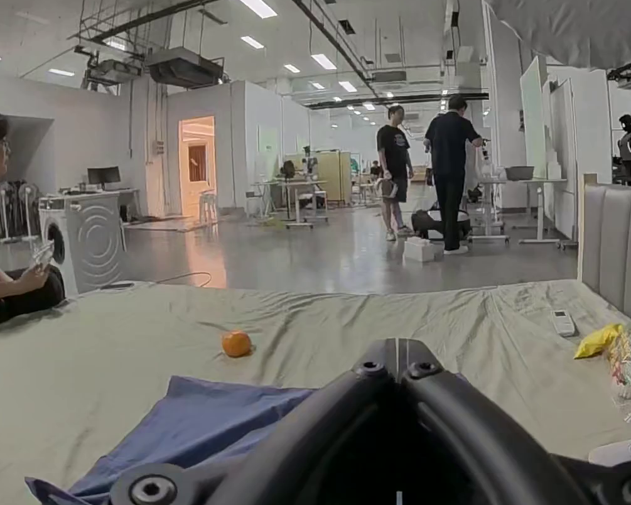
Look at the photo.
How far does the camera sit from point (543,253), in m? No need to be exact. ~3.02 m
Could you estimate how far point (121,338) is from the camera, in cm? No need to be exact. ~99 cm
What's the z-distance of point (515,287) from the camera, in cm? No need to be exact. ~110 cm
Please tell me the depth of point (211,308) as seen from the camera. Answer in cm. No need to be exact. ~123 cm
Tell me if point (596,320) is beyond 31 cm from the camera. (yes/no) yes
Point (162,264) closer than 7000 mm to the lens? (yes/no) yes
